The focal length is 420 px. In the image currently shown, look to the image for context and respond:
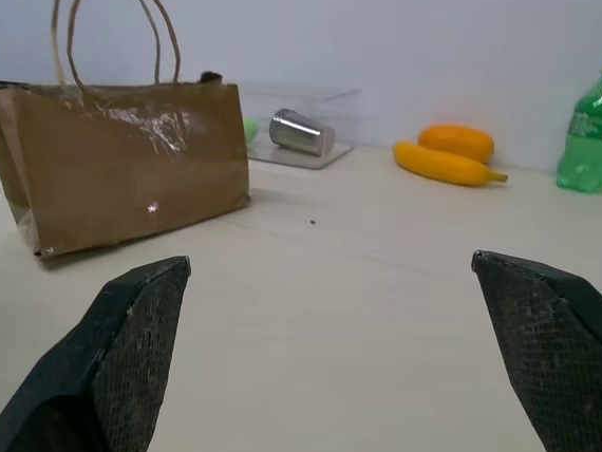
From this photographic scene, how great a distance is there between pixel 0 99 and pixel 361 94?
539 mm

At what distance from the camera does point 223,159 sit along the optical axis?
1.344 feet

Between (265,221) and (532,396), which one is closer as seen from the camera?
(532,396)

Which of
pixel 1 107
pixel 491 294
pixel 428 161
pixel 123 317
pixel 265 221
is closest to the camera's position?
pixel 123 317

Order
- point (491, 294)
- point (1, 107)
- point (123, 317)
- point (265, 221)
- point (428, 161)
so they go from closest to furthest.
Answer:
point (123, 317), point (491, 294), point (1, 107), point (265, 221), point (428, 161)

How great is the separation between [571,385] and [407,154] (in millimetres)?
558

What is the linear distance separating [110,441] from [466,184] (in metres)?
0.547

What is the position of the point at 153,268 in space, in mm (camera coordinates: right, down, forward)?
(-31, 9, 86)

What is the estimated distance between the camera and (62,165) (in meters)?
0.315

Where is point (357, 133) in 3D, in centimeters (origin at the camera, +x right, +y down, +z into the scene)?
(9.8, -16.1, 73.0)

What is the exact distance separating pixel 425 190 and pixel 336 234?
0.622 feet

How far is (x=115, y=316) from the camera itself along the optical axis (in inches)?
2.61

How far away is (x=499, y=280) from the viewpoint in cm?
9.1

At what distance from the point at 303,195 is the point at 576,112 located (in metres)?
0.364

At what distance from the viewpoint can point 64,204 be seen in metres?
0.314

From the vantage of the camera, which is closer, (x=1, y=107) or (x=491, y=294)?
(x=491, y=294)

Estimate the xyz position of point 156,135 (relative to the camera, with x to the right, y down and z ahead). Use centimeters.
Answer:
(-12.8, -8.0, 36.7)

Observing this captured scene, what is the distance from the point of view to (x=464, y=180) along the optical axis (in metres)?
0.541

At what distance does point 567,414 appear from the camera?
7.0cm

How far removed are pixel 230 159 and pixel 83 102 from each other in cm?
13.9

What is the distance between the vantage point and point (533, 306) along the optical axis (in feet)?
0.257

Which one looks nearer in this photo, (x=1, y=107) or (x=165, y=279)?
(x=165, y=279)

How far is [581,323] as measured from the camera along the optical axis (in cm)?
6.7
